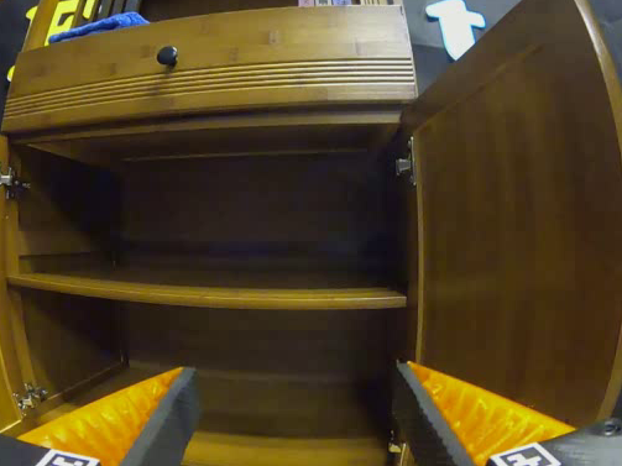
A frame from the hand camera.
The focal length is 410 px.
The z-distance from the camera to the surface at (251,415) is 59.0 centimeters.
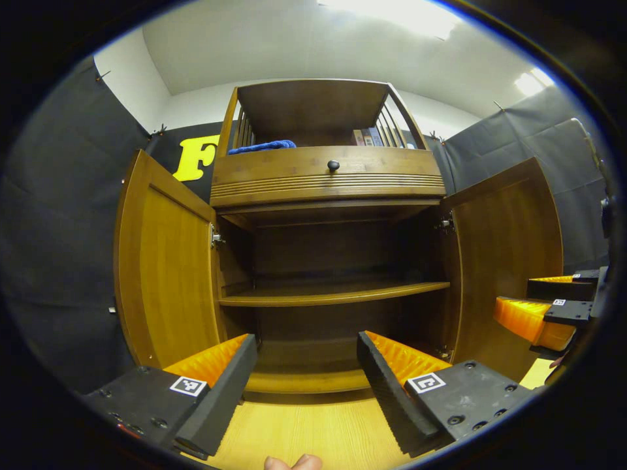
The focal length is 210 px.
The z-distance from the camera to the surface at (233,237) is 57.5 centimeters.
